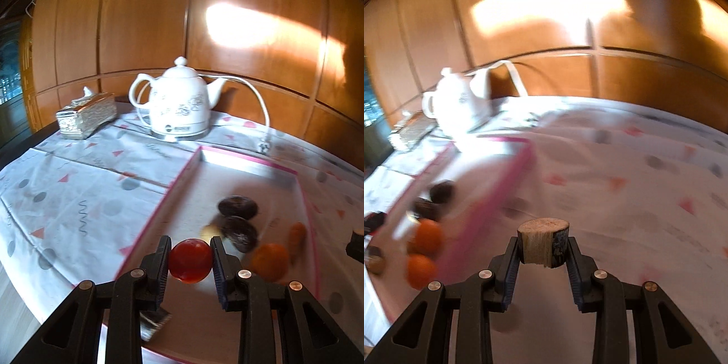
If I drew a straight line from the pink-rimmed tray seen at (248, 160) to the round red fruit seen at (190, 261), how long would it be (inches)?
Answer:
Approx. 9.4 inches.
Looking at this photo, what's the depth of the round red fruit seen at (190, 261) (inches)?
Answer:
Approx. 3.7 inches.
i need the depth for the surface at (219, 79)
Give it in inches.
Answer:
Approx. 13.6 inches.
